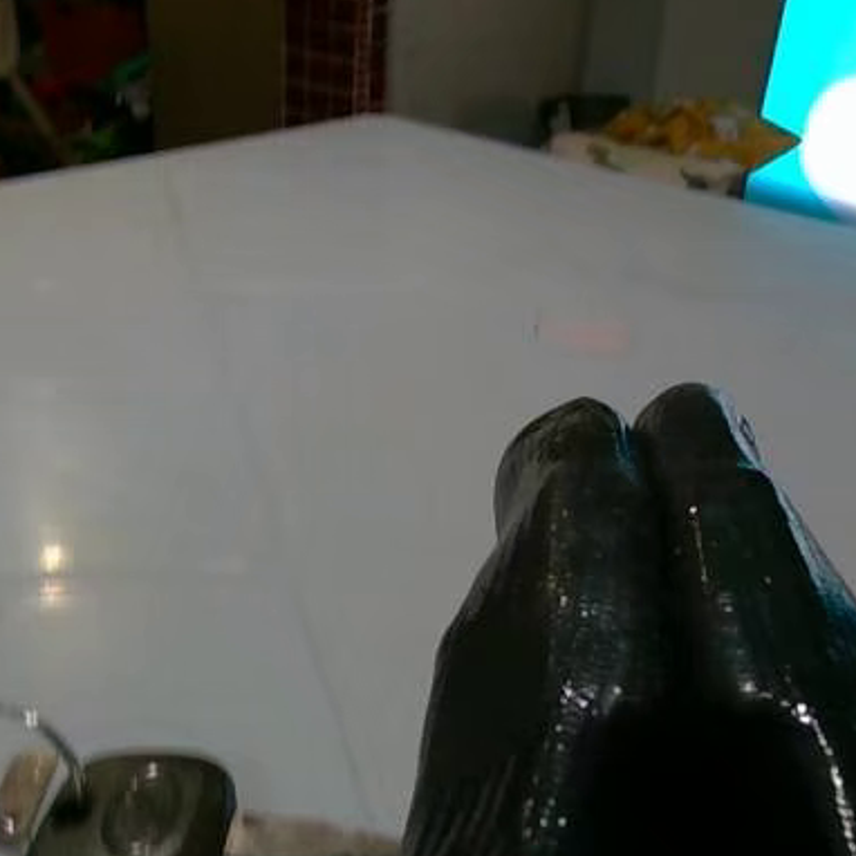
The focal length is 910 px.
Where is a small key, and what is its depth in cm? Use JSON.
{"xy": [146, 845], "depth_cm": 17.5}
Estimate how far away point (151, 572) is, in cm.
25.2
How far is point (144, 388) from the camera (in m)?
0.347
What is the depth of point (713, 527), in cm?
6.8
